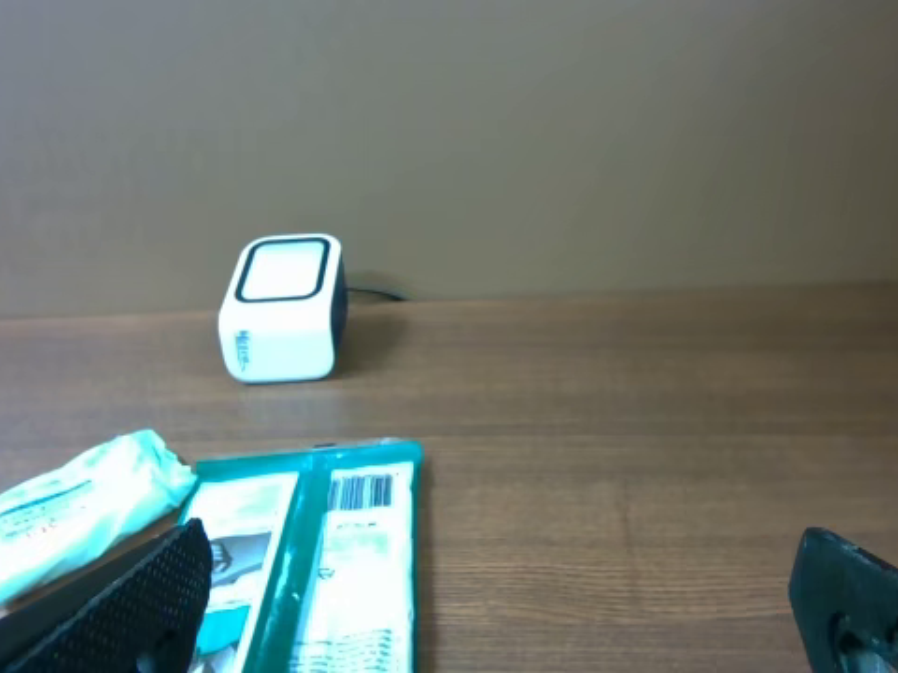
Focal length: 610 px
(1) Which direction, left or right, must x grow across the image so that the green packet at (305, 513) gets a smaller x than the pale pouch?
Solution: Left.
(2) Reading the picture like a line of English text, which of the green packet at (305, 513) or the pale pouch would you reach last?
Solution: The green packet.
